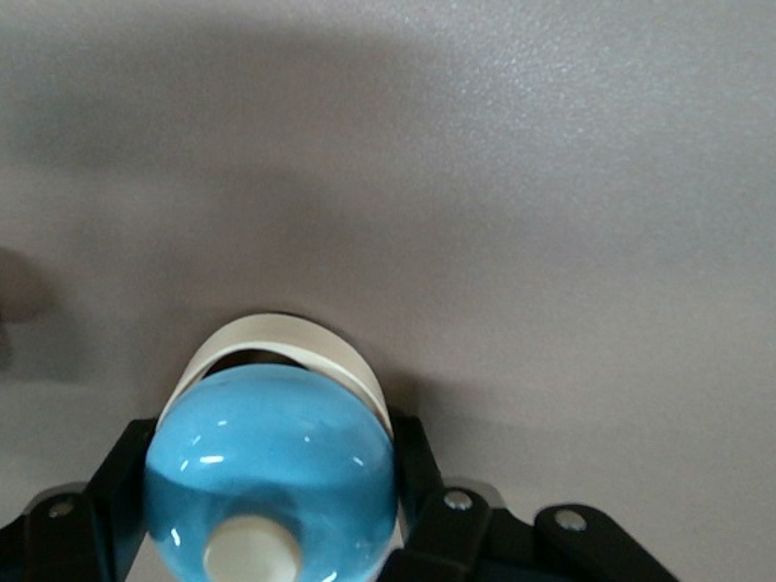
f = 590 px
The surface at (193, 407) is 3 cm above the table.
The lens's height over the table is 14 cm.
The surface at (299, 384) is 2 cm above the table.
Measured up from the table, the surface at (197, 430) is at 3 cm.
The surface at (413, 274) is 0 cm above the table.
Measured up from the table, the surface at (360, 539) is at 3 cm.
